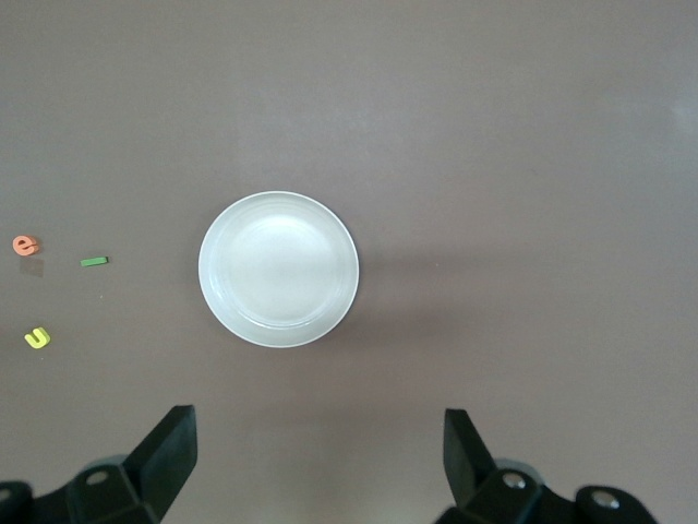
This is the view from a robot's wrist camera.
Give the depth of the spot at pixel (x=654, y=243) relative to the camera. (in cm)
~54.7 centimetres
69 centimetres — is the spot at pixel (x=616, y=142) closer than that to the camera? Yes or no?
yes
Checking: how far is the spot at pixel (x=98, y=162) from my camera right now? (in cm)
~52.3 centimetres
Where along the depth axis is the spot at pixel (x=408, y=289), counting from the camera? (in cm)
~55.5 centimetres
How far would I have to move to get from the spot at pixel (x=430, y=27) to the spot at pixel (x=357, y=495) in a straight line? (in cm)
~63.0 centimetres
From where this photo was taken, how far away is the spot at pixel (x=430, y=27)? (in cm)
~49.9 centimetres
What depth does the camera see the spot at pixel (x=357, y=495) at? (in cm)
~60.6 centimetres
